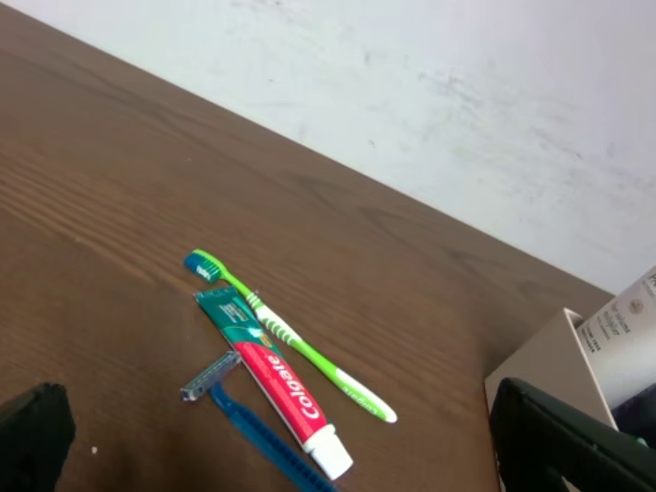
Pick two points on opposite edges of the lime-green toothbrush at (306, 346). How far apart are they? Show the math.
True span ~ 18.7 cm
Edge pixels: (190, 254), (397, 418)
Apparent span = sqrt((397 - 190)**2 + (418 - 254)**2) = 264 px
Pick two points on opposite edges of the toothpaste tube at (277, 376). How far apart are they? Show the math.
True span ~ 2.1 cm
Edge pixels: (262, 388), (290, 368)
Apparent span = sqrt((290 - 262)**2 + (388 - 368)**2) = 34 px
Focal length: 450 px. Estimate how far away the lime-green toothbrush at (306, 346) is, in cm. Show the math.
Distance from the camera = focal length * true span / apparent span = 450 * 18.7 / 264 = 31.9 cm
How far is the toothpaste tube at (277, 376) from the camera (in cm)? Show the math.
Distance from the camera = focal length * true span / apparent span = 450 * 2.1 / 34 = 27.8 cm
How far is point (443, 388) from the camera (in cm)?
34.1
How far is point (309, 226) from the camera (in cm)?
45.0
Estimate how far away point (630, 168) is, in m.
0.518
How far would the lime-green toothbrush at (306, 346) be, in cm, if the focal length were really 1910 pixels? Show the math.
Distance from the camera = focal length * true span / apparent span = 1910 * 18.7 / 264 = 135.3 cm
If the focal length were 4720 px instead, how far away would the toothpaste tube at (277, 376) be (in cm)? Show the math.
Distance from the camera = focal length * true span / apparent span = 4720 * 2.1 / 34 = 291.5 cm
